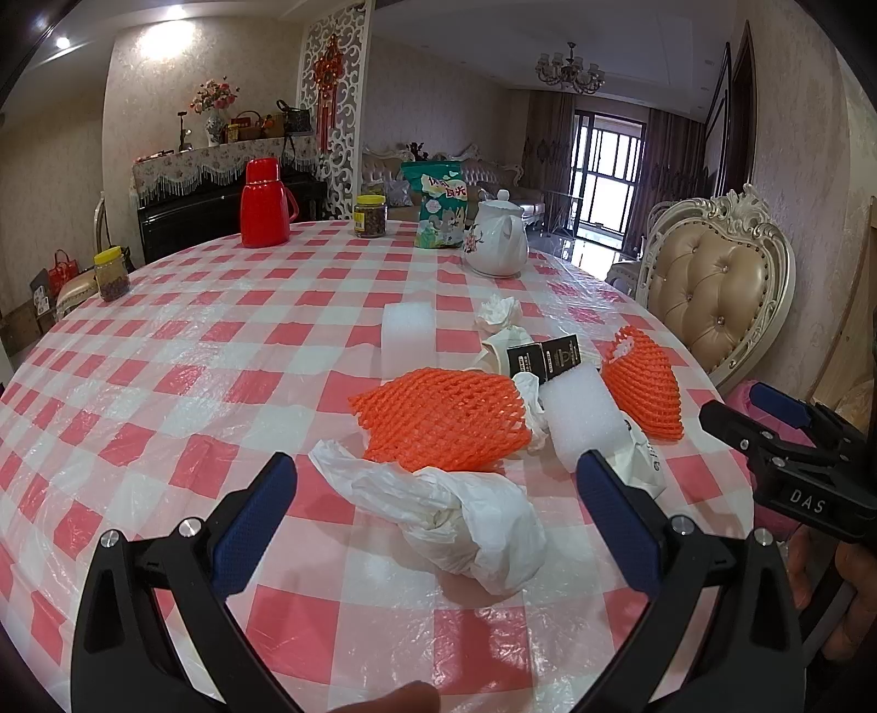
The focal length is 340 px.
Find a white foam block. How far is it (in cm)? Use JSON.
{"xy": [409, 323], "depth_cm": 33.2}
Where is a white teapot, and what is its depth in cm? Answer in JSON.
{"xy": [494, 246], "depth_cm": 58.5}
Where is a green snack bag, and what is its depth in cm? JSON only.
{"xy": [439, 181], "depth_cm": 72.2}
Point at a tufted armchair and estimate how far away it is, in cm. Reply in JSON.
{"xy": [717, 273], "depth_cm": 57.1}
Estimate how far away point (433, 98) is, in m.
3.40
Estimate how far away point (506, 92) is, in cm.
431.1
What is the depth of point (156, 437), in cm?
23.8
